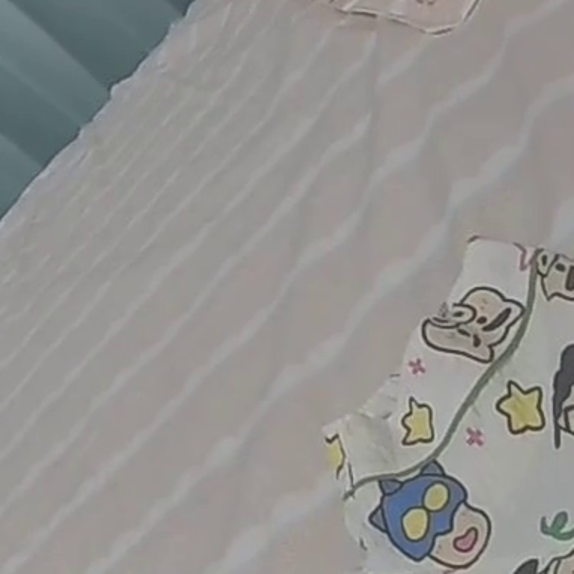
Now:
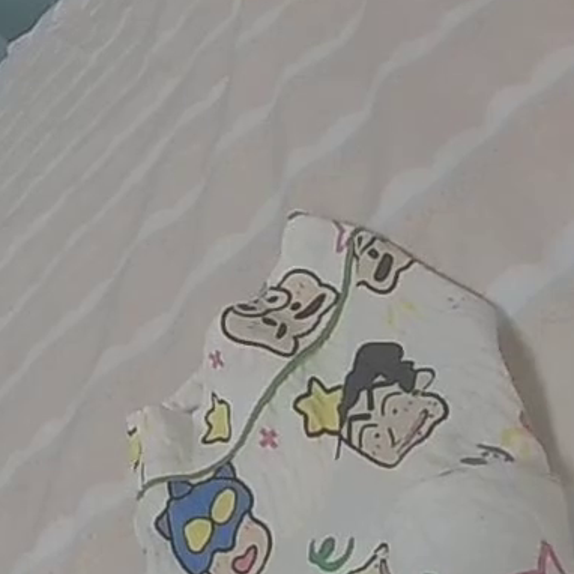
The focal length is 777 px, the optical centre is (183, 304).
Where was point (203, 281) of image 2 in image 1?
[376, 303]
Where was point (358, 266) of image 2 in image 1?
[545, 281]
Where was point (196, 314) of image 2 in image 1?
[376, 332]
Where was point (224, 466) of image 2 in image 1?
[431, 463]
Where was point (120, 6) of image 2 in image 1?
[235, 48]
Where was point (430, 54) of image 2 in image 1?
out of view
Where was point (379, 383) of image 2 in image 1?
out of view
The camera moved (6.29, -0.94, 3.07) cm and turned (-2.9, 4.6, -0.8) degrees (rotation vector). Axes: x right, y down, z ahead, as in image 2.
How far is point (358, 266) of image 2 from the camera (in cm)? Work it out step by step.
Match in image 1: (545, 281)
Lens distortion: too large to triangulate
Depth by eye ≈ 29.5 cm
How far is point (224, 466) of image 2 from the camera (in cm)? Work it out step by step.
Match in image 1: (431, 463)
Lens distortion: too large to triangulate
Depth by eye ≈ 29.2 cm
